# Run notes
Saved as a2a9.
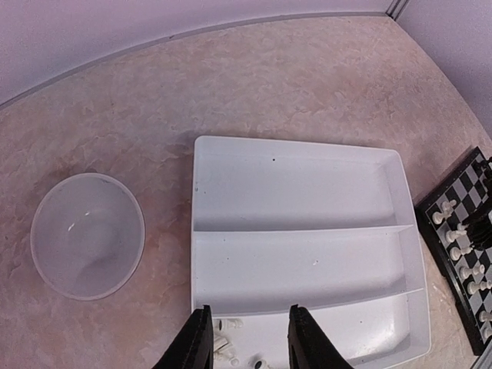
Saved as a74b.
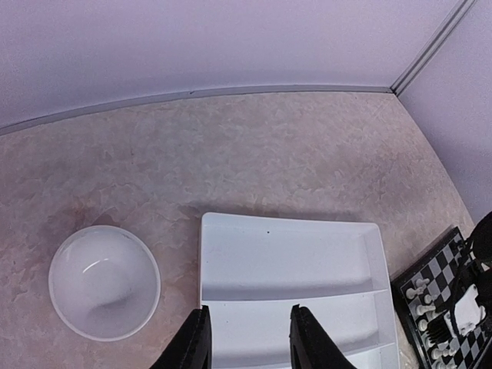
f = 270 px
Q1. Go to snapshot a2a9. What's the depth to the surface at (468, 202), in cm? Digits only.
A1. 34.7

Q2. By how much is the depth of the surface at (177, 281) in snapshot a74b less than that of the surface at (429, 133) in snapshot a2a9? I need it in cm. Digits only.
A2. 11.0

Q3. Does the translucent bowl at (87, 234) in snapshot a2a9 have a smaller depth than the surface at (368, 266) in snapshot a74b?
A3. yes

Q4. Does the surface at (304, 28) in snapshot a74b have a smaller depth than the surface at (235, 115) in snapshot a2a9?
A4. no

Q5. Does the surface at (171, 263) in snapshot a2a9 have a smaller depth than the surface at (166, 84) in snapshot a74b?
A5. yes

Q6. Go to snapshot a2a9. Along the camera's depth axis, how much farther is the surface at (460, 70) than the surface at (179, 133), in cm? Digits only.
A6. 19.8

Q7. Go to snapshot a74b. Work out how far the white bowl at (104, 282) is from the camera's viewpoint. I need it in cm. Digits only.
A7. 26.0

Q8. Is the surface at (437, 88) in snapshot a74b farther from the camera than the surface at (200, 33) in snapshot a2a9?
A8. yes

